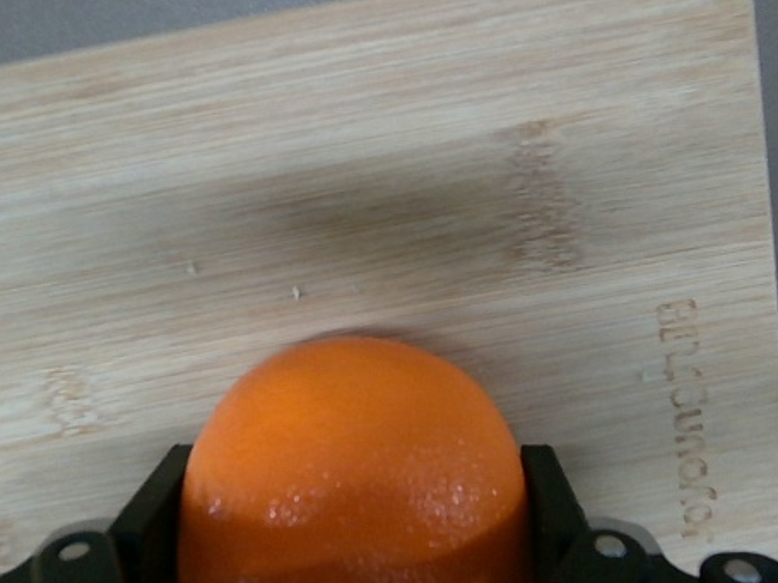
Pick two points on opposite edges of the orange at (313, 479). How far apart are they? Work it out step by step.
Real size ≈ 6.8 cm
Edges: (185, 479), (522, 479)
Size in pixels = 522 − 185 = 337 px
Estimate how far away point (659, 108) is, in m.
0.15
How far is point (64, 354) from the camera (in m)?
0.16
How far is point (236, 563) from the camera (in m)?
0.12
